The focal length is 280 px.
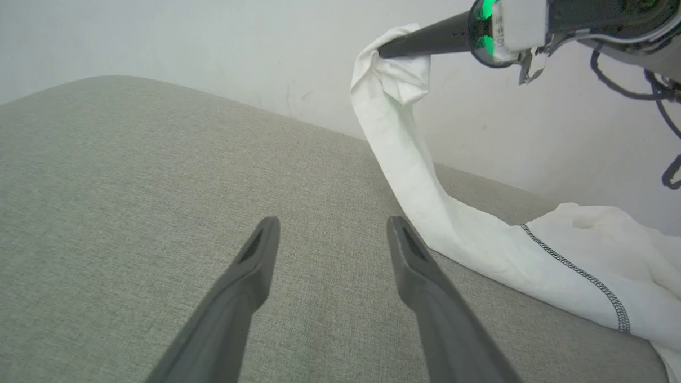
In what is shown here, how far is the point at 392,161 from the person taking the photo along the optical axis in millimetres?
245

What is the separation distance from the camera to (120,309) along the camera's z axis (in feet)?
0.52

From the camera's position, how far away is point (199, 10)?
0.49 metres

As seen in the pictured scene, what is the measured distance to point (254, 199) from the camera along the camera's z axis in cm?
24.2

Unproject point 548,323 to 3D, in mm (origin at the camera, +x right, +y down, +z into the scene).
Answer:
(169, 107, 220)

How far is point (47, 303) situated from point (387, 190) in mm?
276

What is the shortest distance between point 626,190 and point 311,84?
703 mm

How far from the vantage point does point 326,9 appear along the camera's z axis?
0.46m

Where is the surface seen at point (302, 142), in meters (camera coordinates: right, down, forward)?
(-0.048, -0.062, 0.354)

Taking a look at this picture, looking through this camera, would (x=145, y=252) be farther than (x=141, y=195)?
No

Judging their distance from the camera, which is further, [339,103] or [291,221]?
[339,103]

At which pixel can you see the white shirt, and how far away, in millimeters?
(604,247), 272 millimeters

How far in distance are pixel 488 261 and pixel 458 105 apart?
37.3cm

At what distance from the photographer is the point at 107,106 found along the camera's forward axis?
317 millimetres

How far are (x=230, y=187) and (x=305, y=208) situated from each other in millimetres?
70

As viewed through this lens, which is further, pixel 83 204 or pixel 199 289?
pixel 83 204

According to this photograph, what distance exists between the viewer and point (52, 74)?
0.60 metres

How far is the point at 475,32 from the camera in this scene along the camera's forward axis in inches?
6.91
